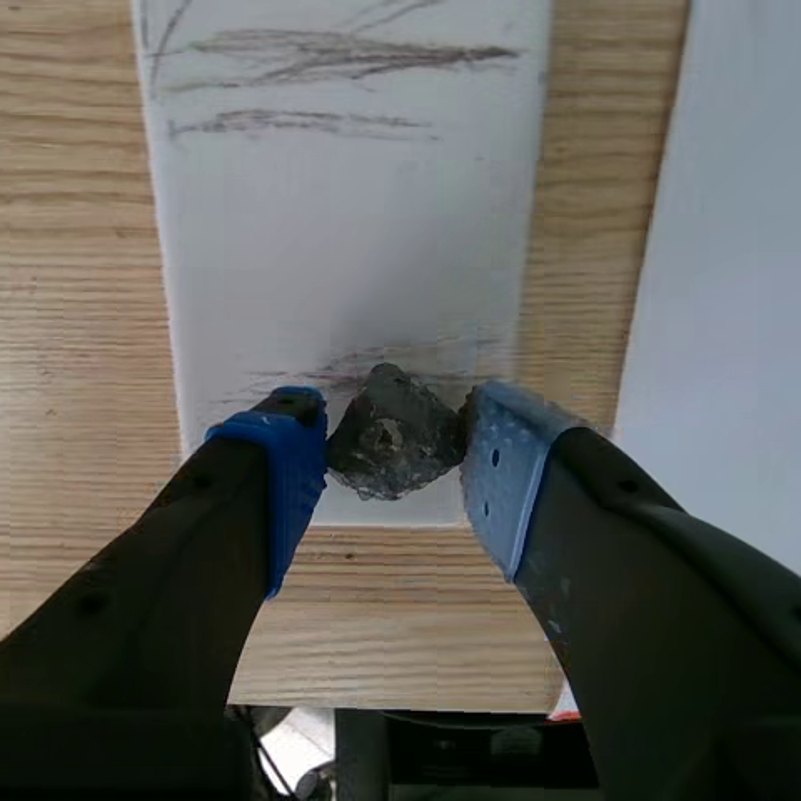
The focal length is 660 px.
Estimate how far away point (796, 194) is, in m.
0.112
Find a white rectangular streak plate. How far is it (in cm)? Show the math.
Location: (347, 146)
Edges: (161, 226), (528, 226)
Apparent span = 528 - 161 = 367 px
Real span ~ 6.0 cm
Distance from the camera = focal length * real span / apparent span = 660 * 6.0 / 367 = 10.8 cm
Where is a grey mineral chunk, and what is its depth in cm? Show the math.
Location: (399, 438)
Edges: (347, 410), (442, 473)
Apparent span = sqrt((442 - 347)**2 + (473 - 410)**2) = 114 px
Real span ~ 2.3 cm
Distance from the camera = focal length * real span / apparent span = 660 * 2.3 / 114 = 13.3 cm
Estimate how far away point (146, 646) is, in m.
0.072
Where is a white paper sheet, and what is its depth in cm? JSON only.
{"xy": [743, 376], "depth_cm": 12.6}
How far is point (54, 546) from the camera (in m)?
0.153
